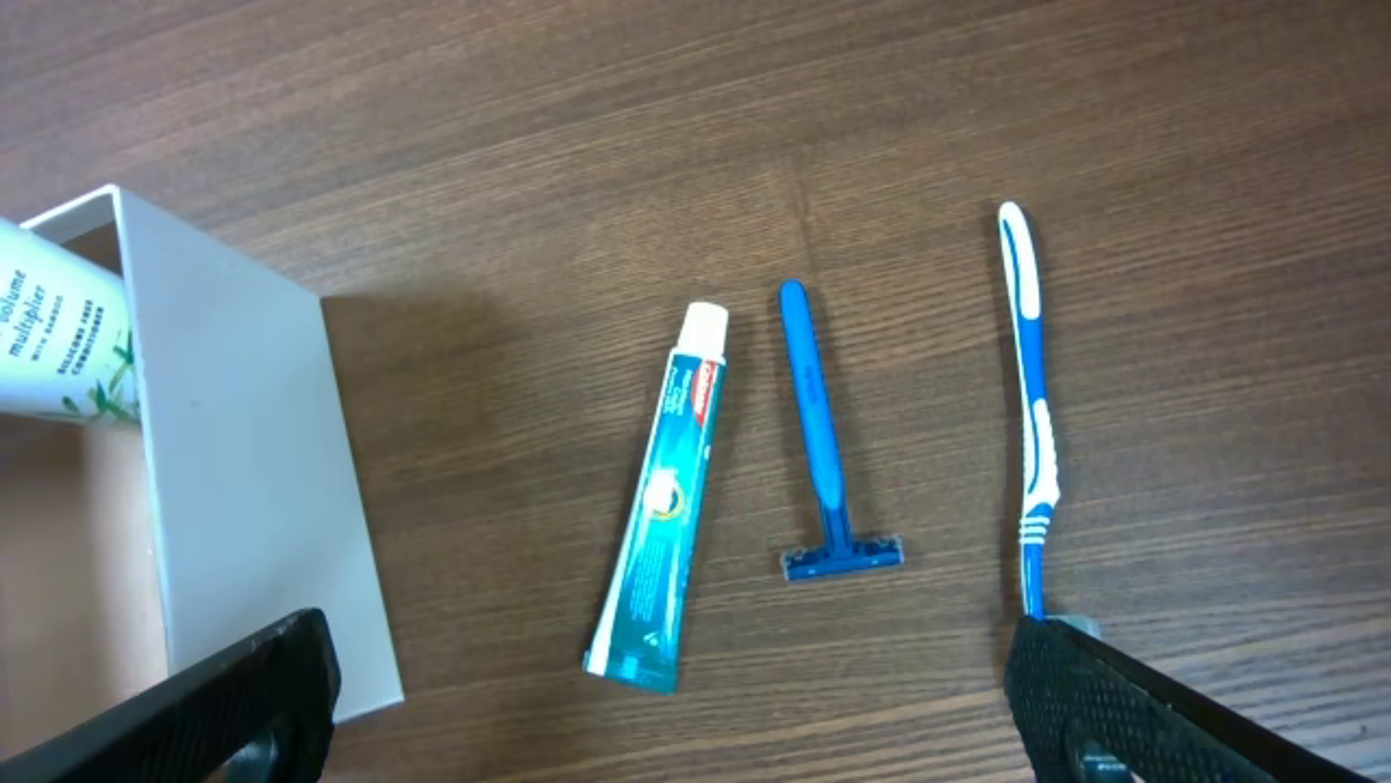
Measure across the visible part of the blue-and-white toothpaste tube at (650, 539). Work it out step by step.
Real span ~ 13.8 cm
Edges: (628, 683), (685, 316)
Span in the image = sqrt((685 - 628)**2 + (683 - 316)**2) = 371 px
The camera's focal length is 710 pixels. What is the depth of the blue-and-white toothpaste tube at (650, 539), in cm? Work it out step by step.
Depth = focal length * real span / span in the image = 710 * 13.8 / 371 = 26.4 cm
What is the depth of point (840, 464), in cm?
25.2
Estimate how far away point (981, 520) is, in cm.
25.5
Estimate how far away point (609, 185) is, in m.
0.315
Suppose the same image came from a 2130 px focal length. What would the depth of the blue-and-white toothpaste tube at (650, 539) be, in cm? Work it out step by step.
Depth = focal length * real span / span in the image = 2130 * 13.8 / 371 = 79.2 cm
